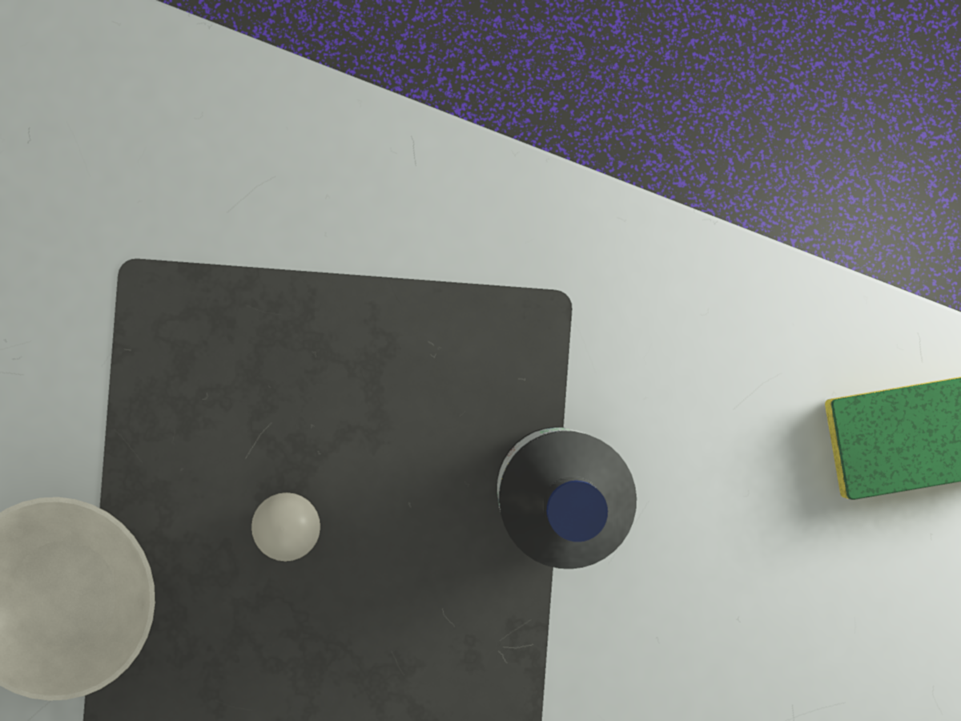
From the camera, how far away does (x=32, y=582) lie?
133.3 cm

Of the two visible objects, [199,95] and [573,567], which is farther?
[199,95]

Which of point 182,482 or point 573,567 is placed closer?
point 573,567

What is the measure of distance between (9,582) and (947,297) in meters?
1.109

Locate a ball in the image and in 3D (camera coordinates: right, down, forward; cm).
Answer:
(286,526), at (-12.0, 10.3, 129.5)

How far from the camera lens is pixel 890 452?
4.296ft

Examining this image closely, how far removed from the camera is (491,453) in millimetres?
1339

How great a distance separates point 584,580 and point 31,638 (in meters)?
0.355

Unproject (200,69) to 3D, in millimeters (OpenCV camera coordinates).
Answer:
(-180, -187, 1344)

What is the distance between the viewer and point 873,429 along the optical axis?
131.0 centimetres

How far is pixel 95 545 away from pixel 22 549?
4.7 cm

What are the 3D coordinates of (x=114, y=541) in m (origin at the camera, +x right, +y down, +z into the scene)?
(-0.232, 0.115, 1.321)

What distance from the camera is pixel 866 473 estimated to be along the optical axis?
4.295 ft

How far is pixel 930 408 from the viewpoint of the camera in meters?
1.310

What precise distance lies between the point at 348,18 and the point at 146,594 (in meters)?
0.943

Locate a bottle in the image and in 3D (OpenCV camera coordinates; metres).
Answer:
[565, 497], at (0.042, 0.068, 1.038)

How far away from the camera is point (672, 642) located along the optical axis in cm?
133.8

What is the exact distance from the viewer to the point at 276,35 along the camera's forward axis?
6.912 ft
